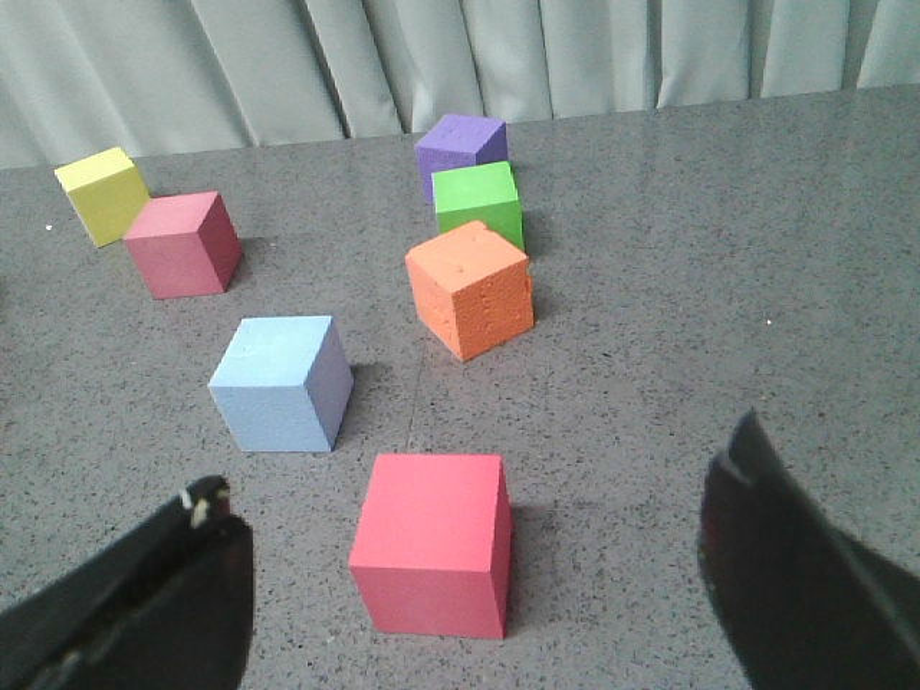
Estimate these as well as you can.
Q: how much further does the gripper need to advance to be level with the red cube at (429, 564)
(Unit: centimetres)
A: 14.7
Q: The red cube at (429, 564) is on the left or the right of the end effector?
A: left
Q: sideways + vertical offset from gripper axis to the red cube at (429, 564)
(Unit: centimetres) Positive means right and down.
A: -1.5, 12.7
